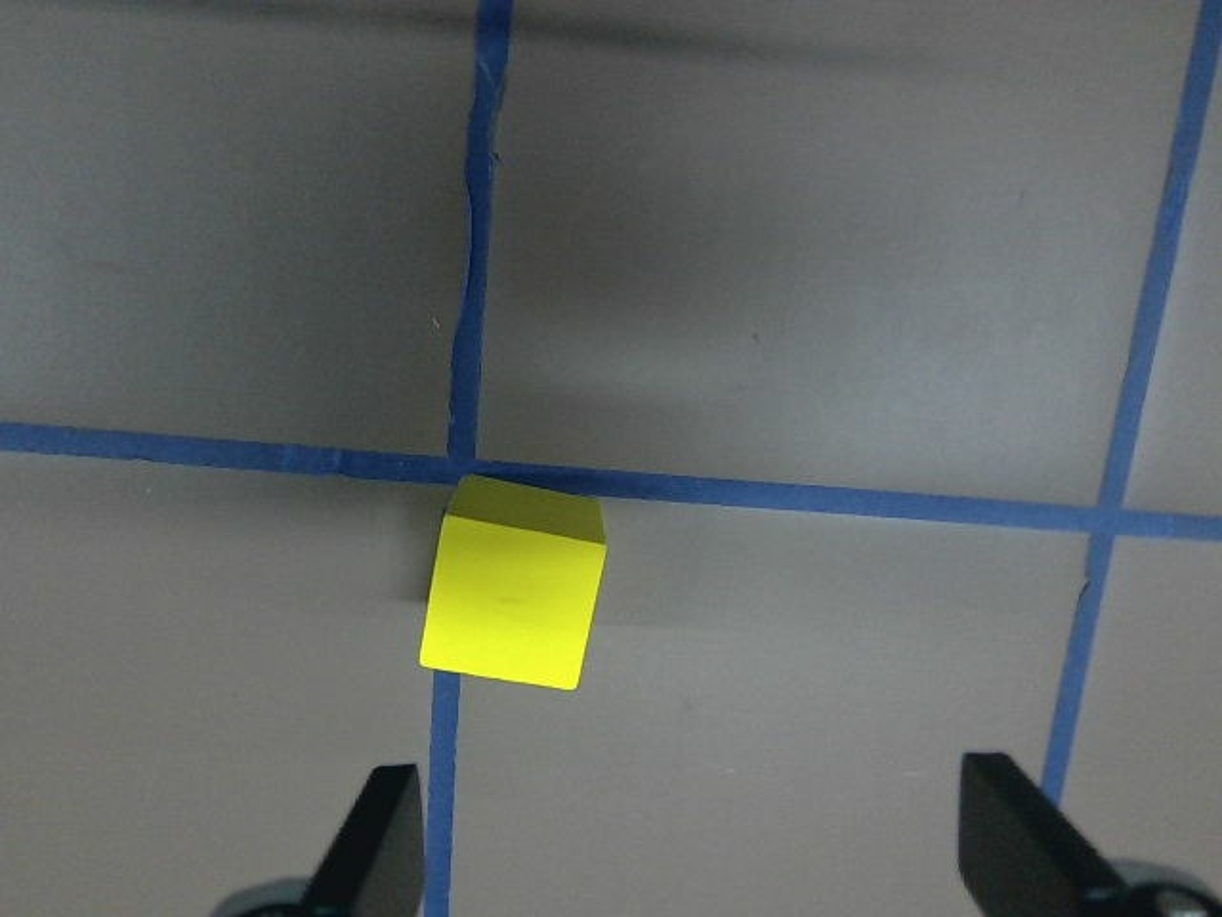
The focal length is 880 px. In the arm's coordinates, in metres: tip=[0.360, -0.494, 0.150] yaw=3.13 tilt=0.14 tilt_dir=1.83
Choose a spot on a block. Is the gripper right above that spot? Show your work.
Block: at (510, 608)
Where the gripper would land: (635, 523)
Offset right in the picture ≈ -0.040 m
Offset up in the picture ≈ -0.009 m
Picture right, in the arm's axes = (cos(yaw), sin(yaw)) = (cos(3.13), sin(3.13)) = (-1.000, 0.012)
Picture up, in the arm's axes = (-sin(yaw), cos(yaw)) = (-0.012, -1.000)
Move = offset right × picture right + offset up × picture up = -0.040 × (-1.000, 0.012) + (-0.009) × (-0.012, -1.000) = (0.040, 0.009) m
Target = tip + move = (0.360, -0.494) + (0.040, 0.009) = (0.400, -0.485) m
Length of the move = √(0.040² + 0.009²) = 0.041 m
Lined up (within 0.02 m)? 0.041 ≥ 0.02, so no
